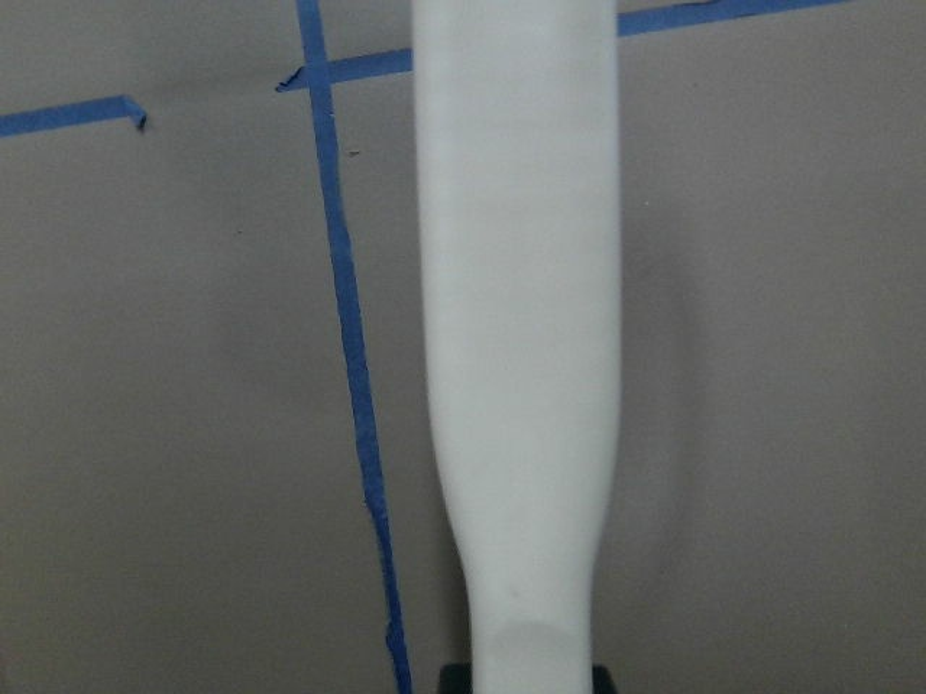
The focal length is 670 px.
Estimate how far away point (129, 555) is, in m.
0.313
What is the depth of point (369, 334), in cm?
30.5
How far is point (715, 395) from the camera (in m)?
0.300
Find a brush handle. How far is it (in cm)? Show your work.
Position in the image: (515, 75)
Endpoints: (425, 348), (618, 344)
Span in pixels = √((618 − 425)² + (348 − 344)²) = 193 px
True span ≈ 3.5 cm
Distance = focal length × true span / span in pixels = 670 × 3.5 / 193 = 12.2 cm
